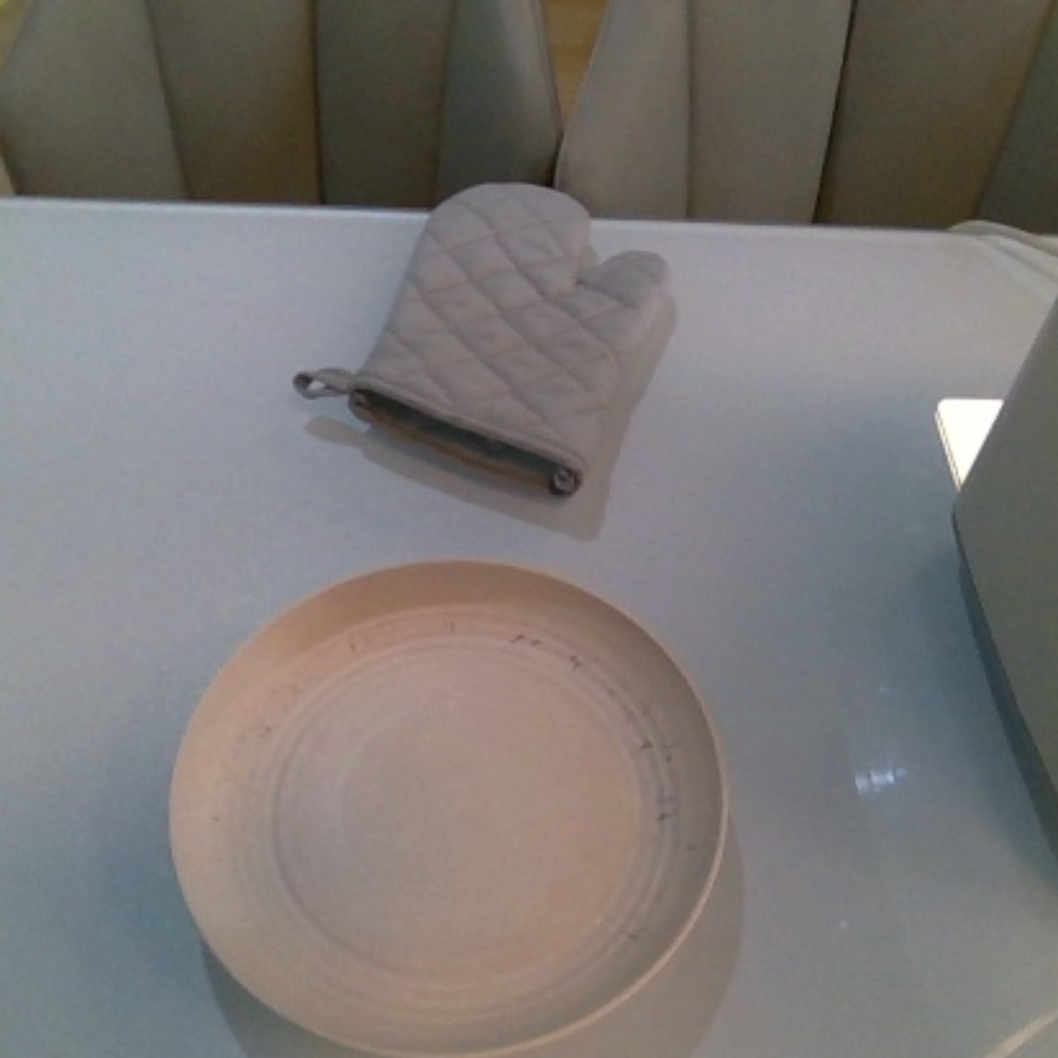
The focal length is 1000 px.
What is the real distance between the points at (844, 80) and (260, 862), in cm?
79.9
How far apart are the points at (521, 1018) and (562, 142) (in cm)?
64.1
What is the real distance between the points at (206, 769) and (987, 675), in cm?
36.8
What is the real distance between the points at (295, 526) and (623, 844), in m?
0.26
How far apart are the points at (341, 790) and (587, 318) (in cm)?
33.9
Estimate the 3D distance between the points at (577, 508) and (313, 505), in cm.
15.0
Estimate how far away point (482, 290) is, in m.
0.63
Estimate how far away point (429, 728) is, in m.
0.46
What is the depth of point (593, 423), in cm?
56.2
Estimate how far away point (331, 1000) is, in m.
0.38
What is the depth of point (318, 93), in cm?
92.3
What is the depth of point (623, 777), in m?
0.44
